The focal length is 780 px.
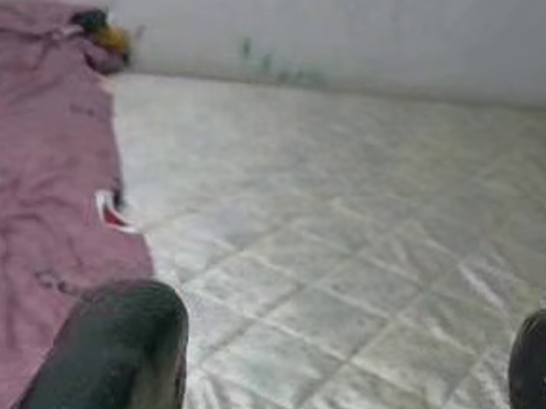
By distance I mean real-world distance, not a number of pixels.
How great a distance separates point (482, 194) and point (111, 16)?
0.68 m

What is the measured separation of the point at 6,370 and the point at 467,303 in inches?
19.04

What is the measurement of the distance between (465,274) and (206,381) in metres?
0.38

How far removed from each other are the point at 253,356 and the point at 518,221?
52.0 centimetres

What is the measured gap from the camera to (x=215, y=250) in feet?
2.83

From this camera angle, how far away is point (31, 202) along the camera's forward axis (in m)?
0.85

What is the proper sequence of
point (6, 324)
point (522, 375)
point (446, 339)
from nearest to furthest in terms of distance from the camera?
point (522, 375)
point (6, 324)
point (446, 339)

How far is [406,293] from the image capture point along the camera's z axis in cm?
83.8

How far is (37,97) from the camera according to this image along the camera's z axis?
3.642ft

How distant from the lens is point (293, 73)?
1.45 meters

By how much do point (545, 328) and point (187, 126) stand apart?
3.617 feet

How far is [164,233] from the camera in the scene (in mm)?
881

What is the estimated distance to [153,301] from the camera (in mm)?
92

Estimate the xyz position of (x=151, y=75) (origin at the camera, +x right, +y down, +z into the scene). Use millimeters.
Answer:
(-206, -217, 1359)

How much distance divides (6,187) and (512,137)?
88.4 cm

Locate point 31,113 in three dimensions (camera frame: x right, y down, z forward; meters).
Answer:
(-0.320, -0.119, 1.061)

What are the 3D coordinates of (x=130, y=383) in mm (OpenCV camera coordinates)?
(-14, 17, 73)

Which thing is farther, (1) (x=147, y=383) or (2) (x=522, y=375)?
(2) (x=522, y=375)

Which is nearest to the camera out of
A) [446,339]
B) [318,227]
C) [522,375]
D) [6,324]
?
[522,375]

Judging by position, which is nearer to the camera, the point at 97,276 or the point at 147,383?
the point at 147,383

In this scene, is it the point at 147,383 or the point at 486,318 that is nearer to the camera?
the point at 147,383

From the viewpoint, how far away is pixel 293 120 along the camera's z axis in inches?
50.36

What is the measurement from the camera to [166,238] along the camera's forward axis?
2.850 ft
